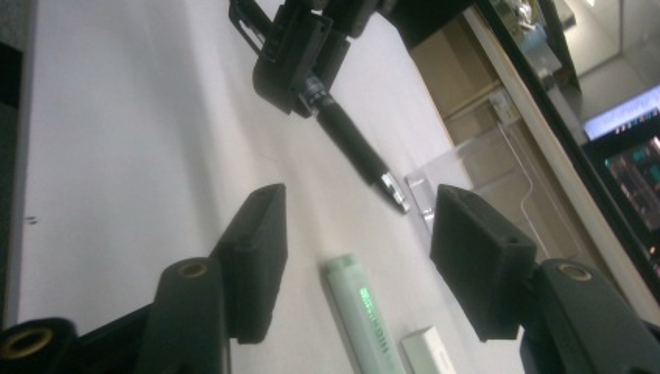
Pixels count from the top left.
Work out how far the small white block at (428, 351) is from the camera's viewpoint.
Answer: 0.211 m
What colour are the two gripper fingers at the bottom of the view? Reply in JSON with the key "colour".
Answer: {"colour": "black"}
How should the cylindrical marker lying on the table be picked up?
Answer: Grip it gently across its barrel.
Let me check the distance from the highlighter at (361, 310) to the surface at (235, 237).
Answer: 0.139 m
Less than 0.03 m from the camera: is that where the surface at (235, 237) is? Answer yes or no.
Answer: no
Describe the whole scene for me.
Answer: A gripper camera looks down at a white table, with a marker and a small white object lying between the gripper's fingers. Another dark device holding a pen-like tool reaches in from the top. A clear plastic item, some shelving and a lit screen are on the right.
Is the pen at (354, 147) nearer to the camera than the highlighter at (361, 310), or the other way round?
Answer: the pen
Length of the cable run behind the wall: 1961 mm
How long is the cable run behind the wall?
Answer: 1961 mm
